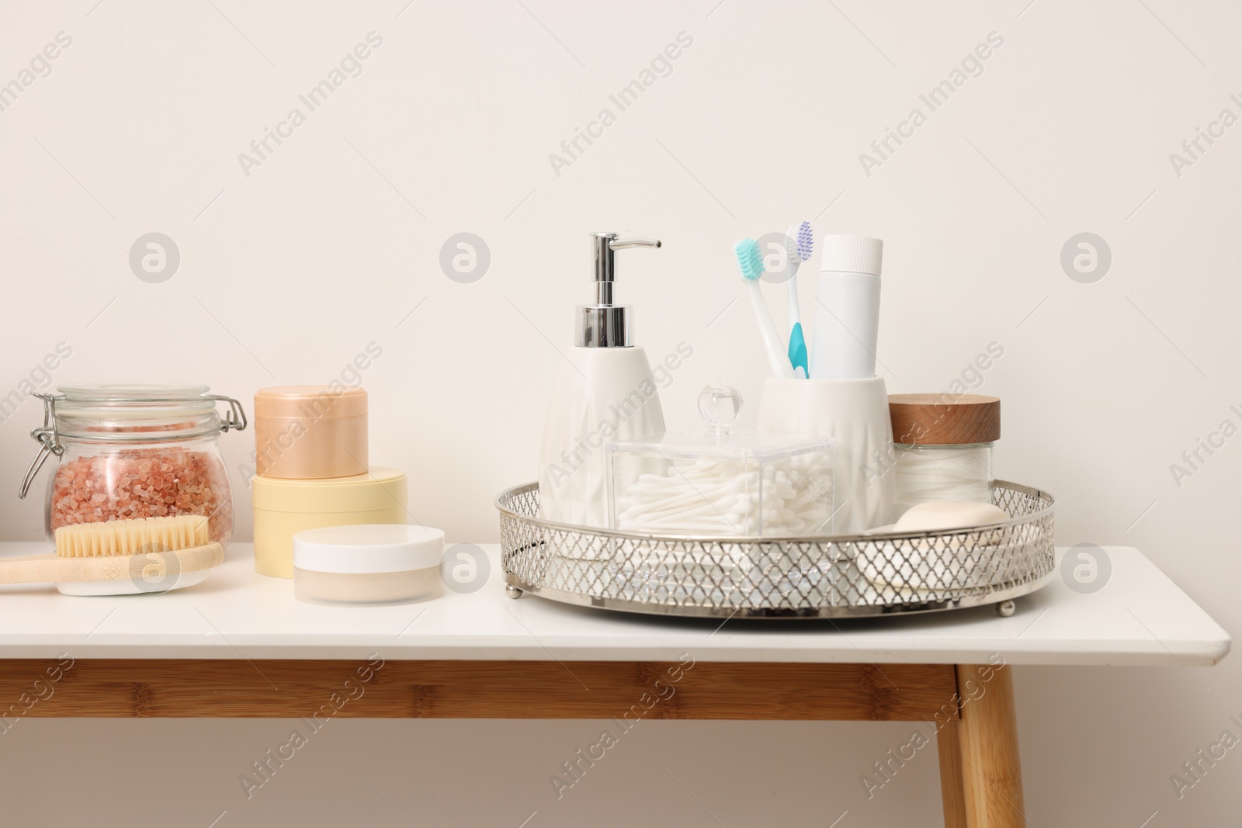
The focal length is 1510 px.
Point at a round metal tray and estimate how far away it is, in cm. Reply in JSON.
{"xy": [779, 565], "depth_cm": 83.1}
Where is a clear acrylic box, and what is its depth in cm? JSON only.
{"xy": [723, 478], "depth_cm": 85.1}
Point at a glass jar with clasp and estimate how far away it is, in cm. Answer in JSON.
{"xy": [136, 455], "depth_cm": 98.2}
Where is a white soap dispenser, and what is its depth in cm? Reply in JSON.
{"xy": [596, 400], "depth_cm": 90.9}
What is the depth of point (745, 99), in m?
1.064
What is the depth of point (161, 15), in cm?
108.7
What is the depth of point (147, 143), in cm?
109.2
